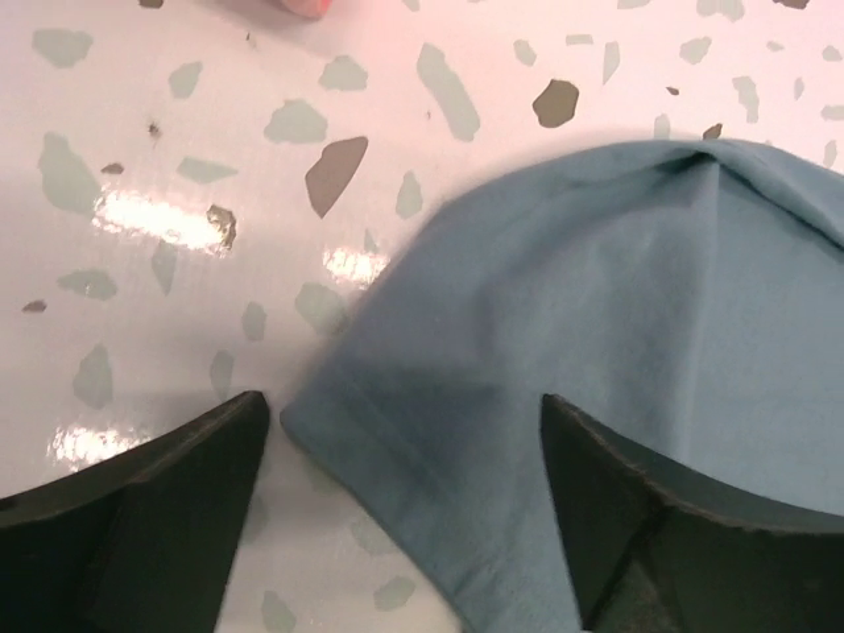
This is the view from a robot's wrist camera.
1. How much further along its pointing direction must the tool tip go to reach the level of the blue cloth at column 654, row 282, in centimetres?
Approximately 4.5cm
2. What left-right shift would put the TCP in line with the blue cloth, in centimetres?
8.5cm right
